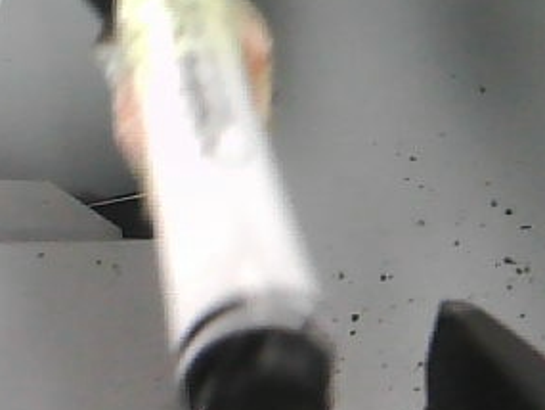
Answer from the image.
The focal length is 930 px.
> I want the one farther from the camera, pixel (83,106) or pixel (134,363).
Pixel (83,106) is the more distant one.
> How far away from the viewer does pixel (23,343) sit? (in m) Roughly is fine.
Estimated at 0.66m.
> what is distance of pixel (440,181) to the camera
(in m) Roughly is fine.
Maybe 1.11m.
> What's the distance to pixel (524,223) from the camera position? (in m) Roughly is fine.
Around 1.09m.
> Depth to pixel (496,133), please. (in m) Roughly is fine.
The depth is 1.11m.
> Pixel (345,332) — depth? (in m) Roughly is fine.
Close to 1.09m.
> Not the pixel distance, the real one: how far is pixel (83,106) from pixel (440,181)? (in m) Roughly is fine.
About 0.46m, straight-line.
